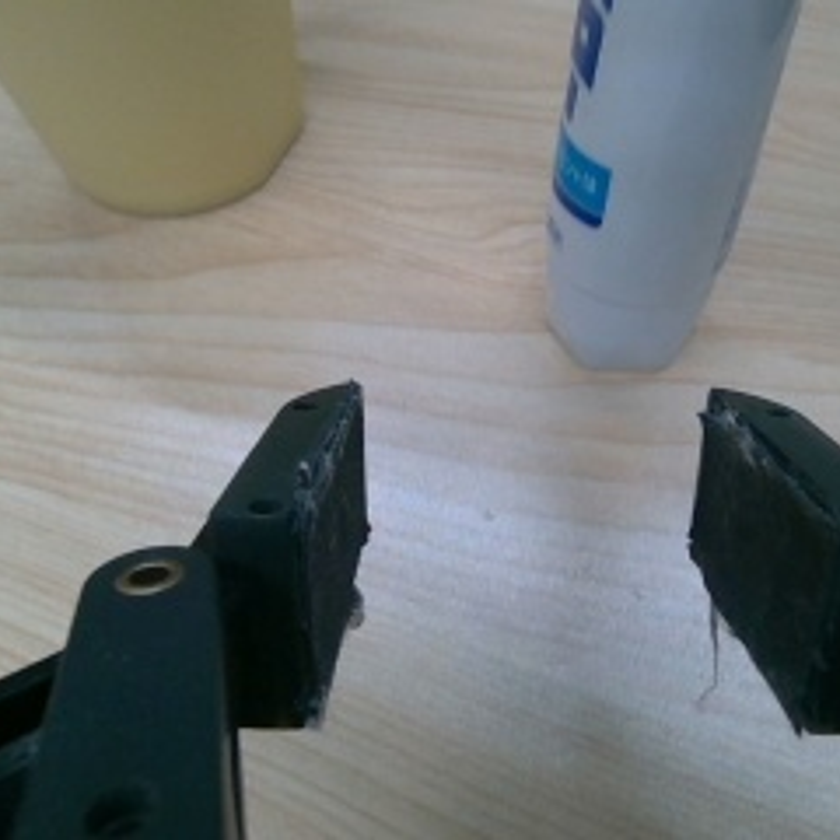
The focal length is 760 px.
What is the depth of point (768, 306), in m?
0.187
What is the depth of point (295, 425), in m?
0.093
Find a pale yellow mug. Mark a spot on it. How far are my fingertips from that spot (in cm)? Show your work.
Where the fingertips would meet: at (531, 464), depth ≈ 11.2 cm
Pale yellow mug: at (148, 82), depth ≈ 17.7 cm
Ahead = object depth − fingertip depth = 17.7 − 11.2 = 6.5 cm
Right of the fingertips ≈ -8.4 cm
Down from the fingertips ≈ -8.5 cm
Distance = √(ahead² + right² + down²) = √(6.5² + (-8.4)² + (-8.5)²) = 13.6 cm
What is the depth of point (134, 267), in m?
0.202
